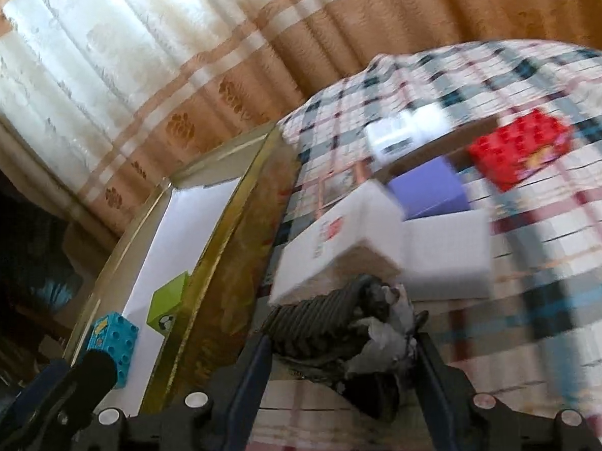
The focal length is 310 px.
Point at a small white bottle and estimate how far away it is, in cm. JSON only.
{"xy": [403, 132], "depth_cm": 19.5}
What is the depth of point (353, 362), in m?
0.089
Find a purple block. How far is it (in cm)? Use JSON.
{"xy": [429, 191], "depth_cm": 16.2}
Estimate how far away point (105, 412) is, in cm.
6.0
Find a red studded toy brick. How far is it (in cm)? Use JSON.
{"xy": [520, 150], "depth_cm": 14.6}
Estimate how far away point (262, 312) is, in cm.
20.0
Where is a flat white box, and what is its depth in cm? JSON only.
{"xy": [446, 254], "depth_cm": 12.7}
